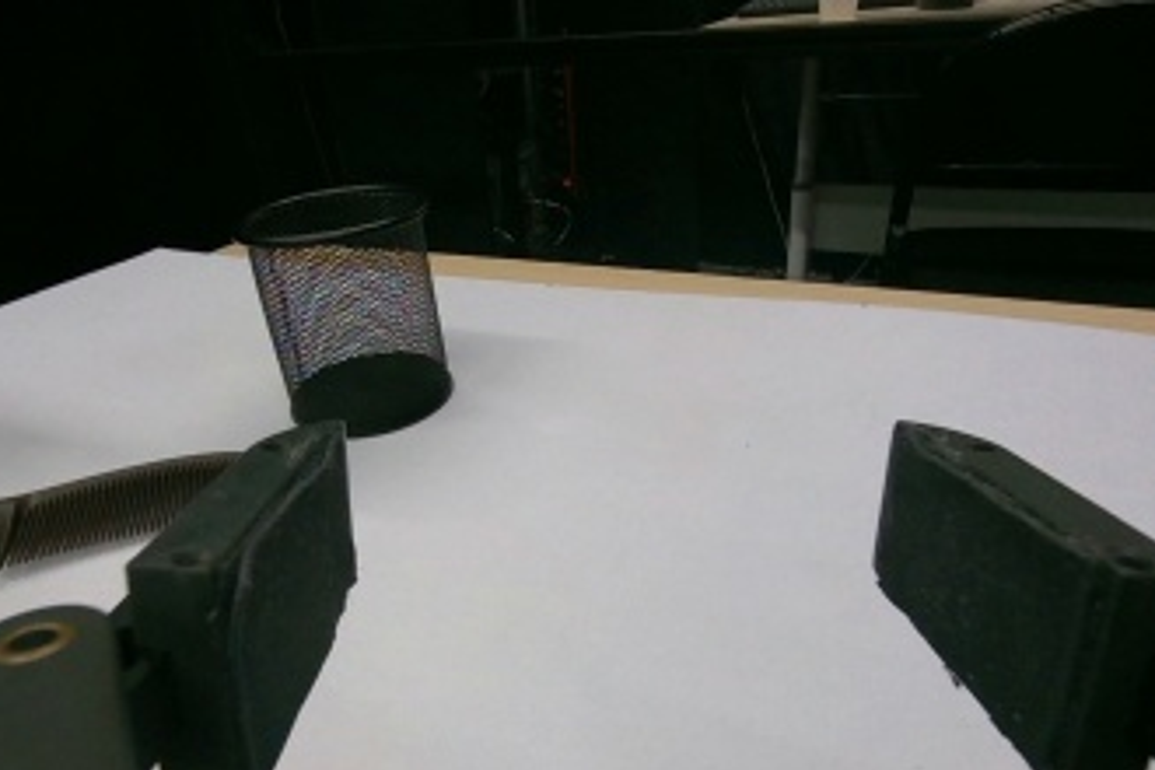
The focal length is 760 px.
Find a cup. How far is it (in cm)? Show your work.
Pixel: (334, 239)
Edge pixels: (270, 325), (433, 300)
Size in the image = sqrt((433 - 270)^2 + (325 - 300)^2) = 165 px
Real size: about 7.3 cm
Distance = focal length * real size / size in the image = 760 * 7.3 / 165 = 33.6 cm
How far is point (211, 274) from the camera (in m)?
0.600
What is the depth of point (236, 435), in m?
0.373
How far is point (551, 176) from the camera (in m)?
2.105
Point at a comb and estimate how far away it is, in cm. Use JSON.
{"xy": [113, 505], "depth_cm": 31.7}
